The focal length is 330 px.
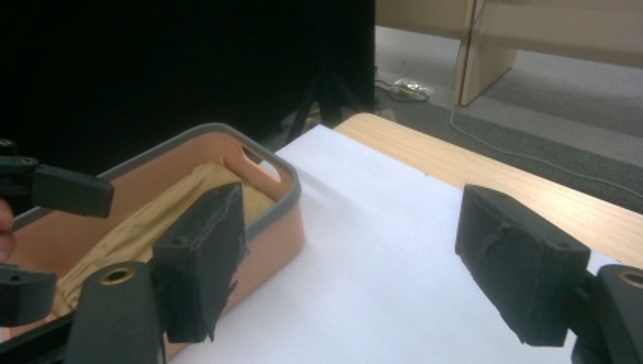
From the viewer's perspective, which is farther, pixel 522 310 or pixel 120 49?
pixel 120 49

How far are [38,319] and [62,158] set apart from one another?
3.614ft

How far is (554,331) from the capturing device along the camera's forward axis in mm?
69

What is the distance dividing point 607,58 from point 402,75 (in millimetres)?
1044

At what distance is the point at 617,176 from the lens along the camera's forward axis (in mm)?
1251

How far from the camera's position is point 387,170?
0.433 meters

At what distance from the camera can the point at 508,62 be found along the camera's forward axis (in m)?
1.903

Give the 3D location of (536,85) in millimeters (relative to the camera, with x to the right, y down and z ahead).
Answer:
(1183, -530, 1800)

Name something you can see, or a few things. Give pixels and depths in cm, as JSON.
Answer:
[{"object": "cloth", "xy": [175, 205], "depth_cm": 38.1}, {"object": "basket", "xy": [284, 220], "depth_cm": 30.4}]

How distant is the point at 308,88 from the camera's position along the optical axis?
1.530m

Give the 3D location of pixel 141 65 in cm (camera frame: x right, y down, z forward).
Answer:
(-55.9, -36.3, 102.3)

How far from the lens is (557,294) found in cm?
6.6

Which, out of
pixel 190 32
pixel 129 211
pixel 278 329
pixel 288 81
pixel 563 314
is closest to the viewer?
pixel 563 314

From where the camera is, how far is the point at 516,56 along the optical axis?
1.979 metres

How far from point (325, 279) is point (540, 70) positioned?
2.167 m

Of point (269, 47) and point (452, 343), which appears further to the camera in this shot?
point (269, 47)

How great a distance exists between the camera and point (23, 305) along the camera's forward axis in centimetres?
12.5

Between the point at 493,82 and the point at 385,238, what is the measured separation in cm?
188.4
